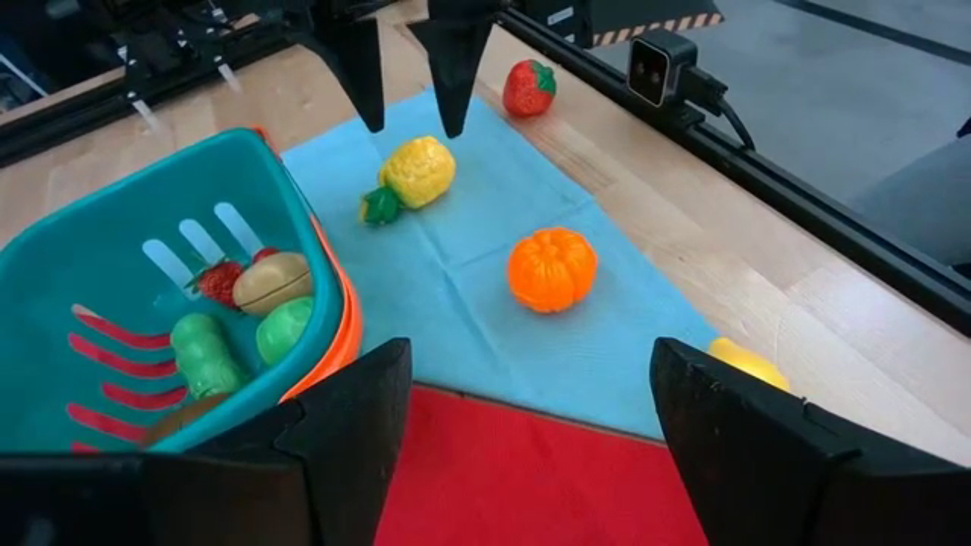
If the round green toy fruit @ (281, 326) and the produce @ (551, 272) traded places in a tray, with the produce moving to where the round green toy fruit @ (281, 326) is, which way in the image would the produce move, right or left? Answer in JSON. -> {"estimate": "left"}
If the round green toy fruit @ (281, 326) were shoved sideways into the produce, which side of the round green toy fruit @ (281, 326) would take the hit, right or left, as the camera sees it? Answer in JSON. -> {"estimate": "right"}
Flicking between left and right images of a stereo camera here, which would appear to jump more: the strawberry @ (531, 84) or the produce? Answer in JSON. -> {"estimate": "the produce"}
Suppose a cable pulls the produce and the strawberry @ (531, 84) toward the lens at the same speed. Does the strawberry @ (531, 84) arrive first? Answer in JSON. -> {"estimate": "no"}
